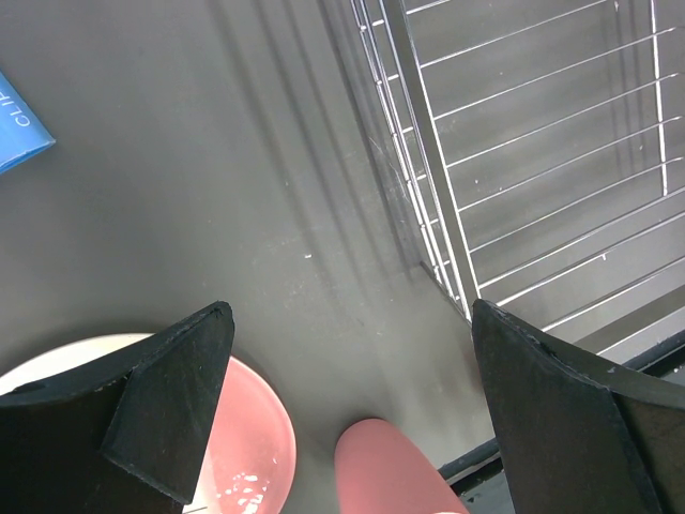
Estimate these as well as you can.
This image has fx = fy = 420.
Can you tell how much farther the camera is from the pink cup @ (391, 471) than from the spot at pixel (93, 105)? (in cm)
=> 4.1 centimeters.
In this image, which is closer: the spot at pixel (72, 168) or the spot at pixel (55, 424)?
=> Going with the spot at pixel (55, 424).
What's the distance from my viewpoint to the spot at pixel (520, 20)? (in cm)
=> The camera is 27.4 centimeters from the spot at pixel (520, 20).
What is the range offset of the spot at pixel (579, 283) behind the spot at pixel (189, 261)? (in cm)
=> It's 9.2 centimeters deeper.
